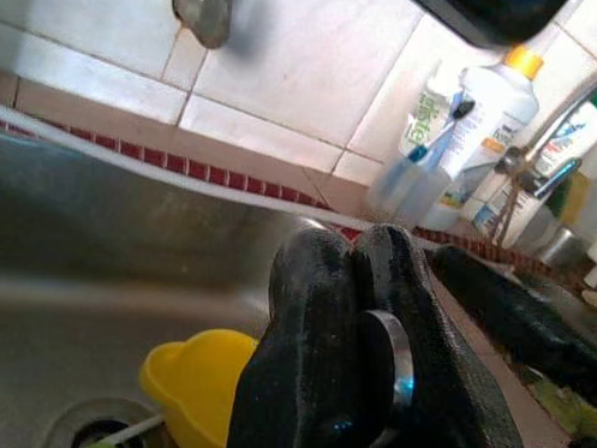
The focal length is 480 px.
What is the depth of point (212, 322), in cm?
46.4
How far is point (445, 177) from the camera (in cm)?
50.7
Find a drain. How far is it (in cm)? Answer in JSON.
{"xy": [91, 420], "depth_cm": 34.4}
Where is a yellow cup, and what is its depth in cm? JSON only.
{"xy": [190, 376], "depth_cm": 36.3}
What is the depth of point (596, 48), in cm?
61.0
